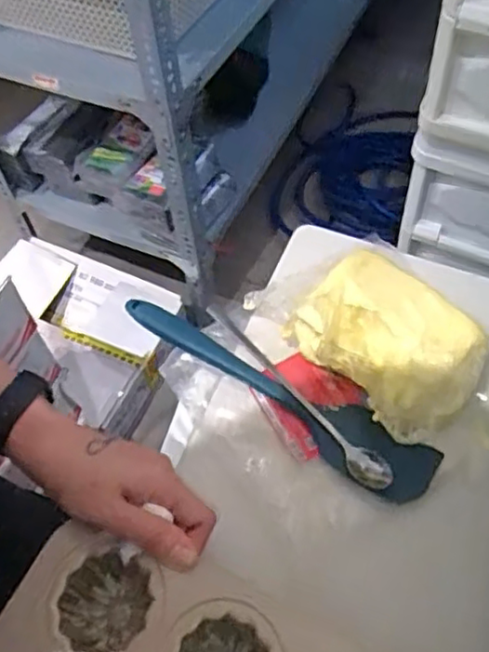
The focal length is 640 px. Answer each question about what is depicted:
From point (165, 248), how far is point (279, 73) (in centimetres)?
86.1

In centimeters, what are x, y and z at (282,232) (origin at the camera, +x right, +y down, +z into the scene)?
(9.2, -23.0, 154.1)

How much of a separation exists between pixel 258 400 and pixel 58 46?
2.526ft

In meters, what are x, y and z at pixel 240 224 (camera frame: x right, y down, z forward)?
(-0.011, -0.257, 1.593)

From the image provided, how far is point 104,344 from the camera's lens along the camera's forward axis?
127.0 centimetres

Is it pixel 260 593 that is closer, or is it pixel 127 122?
pixel 260 593

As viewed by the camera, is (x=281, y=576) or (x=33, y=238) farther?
(x=33, y=238)

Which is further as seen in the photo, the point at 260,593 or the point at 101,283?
the point at 101,283

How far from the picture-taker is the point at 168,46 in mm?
846

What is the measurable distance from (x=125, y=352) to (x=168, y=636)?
90.1 cm

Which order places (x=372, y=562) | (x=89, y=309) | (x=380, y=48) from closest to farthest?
(x=372, y=562), (x=89, y=309), (x=380, y=48)

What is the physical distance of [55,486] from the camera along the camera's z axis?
16.02 inches

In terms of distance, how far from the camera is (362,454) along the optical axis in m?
0.46

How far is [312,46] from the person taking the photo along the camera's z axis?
1721mm

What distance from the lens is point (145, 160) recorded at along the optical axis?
1.22 meters

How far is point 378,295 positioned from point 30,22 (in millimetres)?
834

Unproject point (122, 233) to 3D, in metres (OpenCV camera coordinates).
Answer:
(-0.248, -0.188, 1.289)

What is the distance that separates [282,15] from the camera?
1669mm

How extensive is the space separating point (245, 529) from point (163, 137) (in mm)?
684

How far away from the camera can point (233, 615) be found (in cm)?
39.3

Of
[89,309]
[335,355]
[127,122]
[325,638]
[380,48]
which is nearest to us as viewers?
[325,638]

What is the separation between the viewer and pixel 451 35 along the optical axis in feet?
1.63

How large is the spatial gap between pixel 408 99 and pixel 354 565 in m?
1.66
